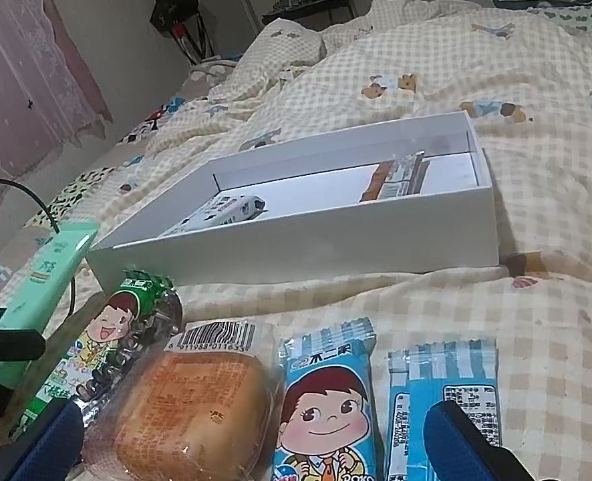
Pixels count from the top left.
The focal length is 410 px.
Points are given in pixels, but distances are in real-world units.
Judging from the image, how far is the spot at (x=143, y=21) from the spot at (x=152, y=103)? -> 48.5 centimeters
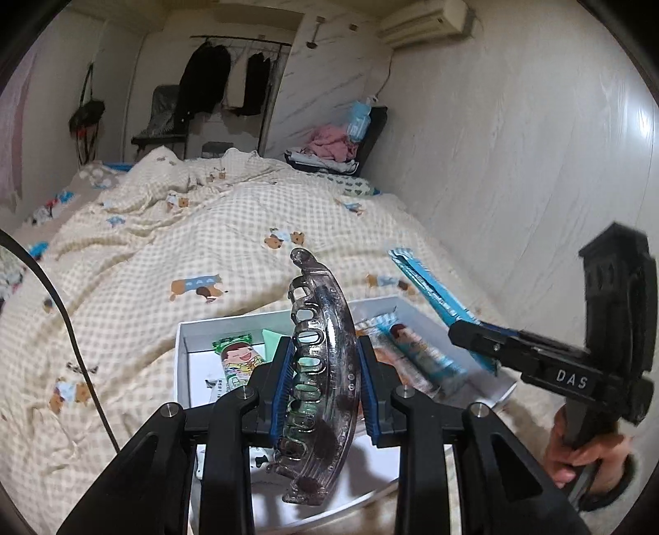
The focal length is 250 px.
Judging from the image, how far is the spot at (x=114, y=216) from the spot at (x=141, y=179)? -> 22.5 centimeters
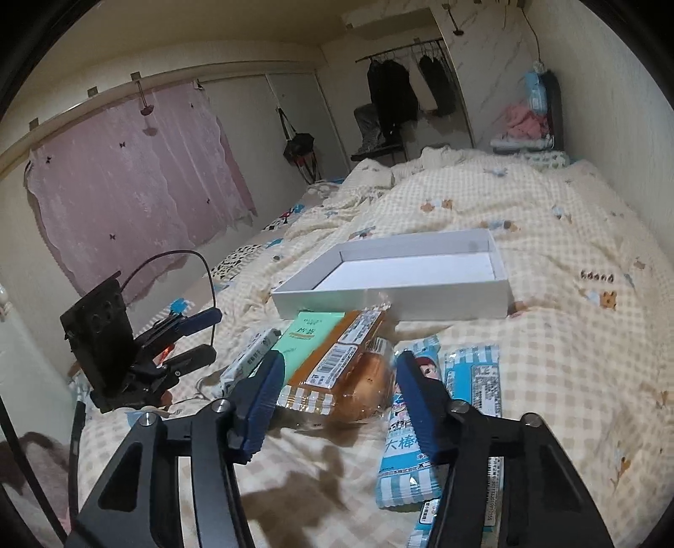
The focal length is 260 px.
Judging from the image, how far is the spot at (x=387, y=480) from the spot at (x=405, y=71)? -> 266.4 centimeters
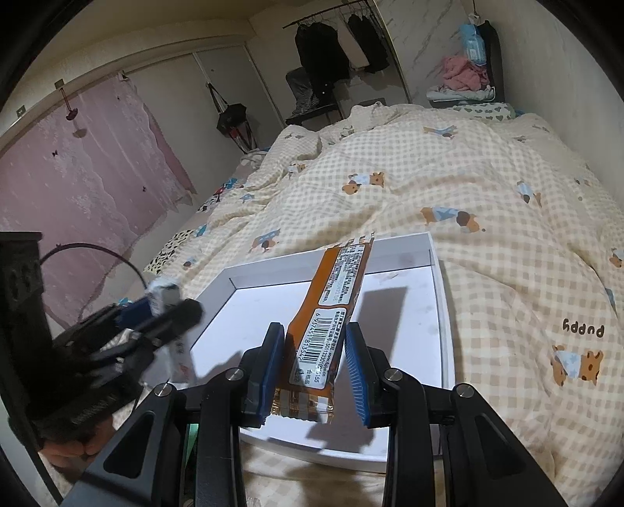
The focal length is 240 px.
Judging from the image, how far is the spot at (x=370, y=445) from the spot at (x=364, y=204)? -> 32.3 centimeters
